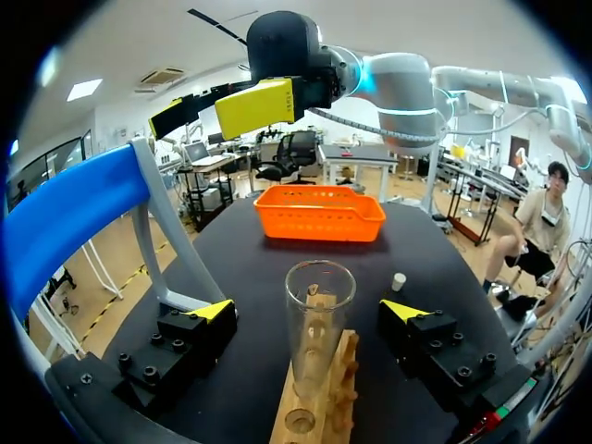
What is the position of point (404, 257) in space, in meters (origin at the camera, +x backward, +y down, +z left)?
(-0.386, 0.058, -0.216)

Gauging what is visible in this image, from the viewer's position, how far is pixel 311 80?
0.332 feet

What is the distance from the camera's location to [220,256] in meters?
0.405

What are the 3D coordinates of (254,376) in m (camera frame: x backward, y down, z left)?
(-0.188, 0.179, 0.062)

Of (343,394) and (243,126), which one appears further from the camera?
(343,394)

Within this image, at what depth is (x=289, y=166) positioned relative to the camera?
2.373m

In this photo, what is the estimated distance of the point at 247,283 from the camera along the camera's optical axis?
0.335 m

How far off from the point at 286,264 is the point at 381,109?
1.078 ft

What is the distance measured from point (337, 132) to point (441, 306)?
202.24 inches

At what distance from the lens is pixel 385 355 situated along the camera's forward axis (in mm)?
206

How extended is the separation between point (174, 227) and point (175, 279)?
0.217 meters

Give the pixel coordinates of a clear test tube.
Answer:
[319,319]

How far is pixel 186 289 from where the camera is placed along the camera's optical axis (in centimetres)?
31.3

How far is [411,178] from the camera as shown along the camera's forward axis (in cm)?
401.8

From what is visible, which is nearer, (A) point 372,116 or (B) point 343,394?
(B) point 343,394

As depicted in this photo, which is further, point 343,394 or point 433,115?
point 433,115

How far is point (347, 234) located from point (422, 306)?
0.226 metres

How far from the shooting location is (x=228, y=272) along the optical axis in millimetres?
361
